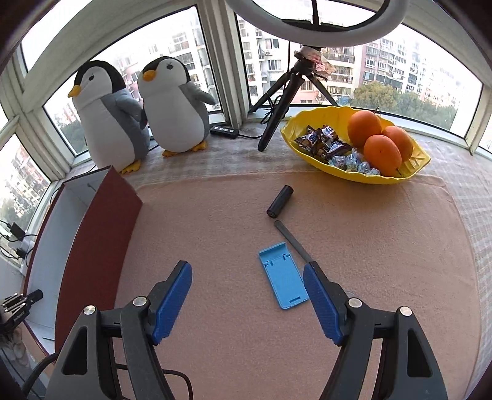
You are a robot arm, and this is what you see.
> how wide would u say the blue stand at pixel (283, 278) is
approximately 37 millimetres
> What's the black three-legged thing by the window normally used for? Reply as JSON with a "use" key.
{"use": "holding up a light, camera or phone"}
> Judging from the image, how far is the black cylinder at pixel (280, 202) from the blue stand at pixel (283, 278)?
approximately 105 millimetres
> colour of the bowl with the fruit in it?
yellow
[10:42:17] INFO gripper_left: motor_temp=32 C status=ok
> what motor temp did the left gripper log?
32 C
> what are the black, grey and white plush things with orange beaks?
toy penguins
